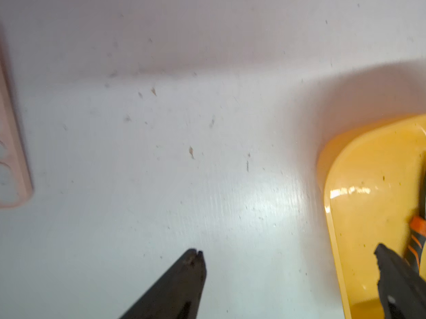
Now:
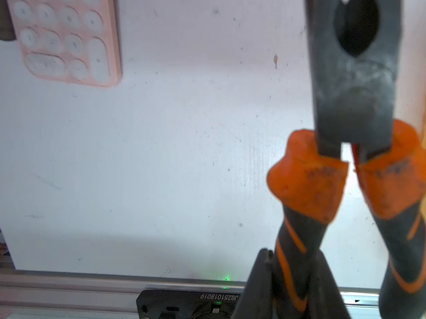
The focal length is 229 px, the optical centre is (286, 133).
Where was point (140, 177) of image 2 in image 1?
[64, 287]
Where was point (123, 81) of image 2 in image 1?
[35, 195]
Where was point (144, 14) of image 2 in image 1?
[52, 130]
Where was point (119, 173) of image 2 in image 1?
[39, 288]
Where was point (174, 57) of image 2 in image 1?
[89, 164]
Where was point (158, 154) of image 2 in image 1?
[83, 259]
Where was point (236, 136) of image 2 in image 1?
[163, 224]
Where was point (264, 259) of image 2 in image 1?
on the gripper
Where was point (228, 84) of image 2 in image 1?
[148, 179]
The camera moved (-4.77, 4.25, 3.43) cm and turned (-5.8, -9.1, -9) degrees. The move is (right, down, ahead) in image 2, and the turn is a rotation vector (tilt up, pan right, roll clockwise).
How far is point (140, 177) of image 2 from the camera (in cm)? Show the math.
Same point in image 1: (64, 287)
Lens distortion: small, but non-square pixels can throw off triangulation
Depth ≈ 24.2 cm
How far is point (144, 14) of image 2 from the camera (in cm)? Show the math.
Same point in image 1: (52, 130)
Lens distortion: small, but non-square pixels can throw off triangulation
Depth ≈ 19.9 cm
